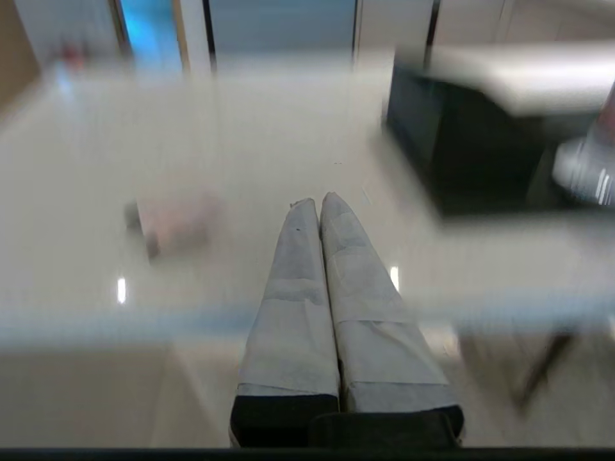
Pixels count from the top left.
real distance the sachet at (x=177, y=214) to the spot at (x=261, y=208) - 85 millimetres
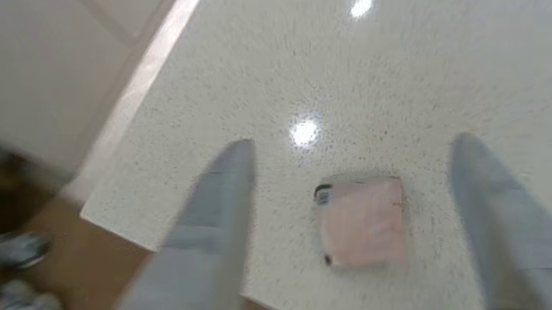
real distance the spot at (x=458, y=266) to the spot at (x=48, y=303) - 1548 millimetres
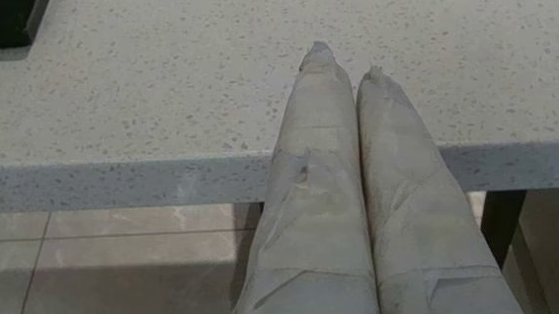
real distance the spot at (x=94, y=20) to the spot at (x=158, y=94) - 93 millimetres
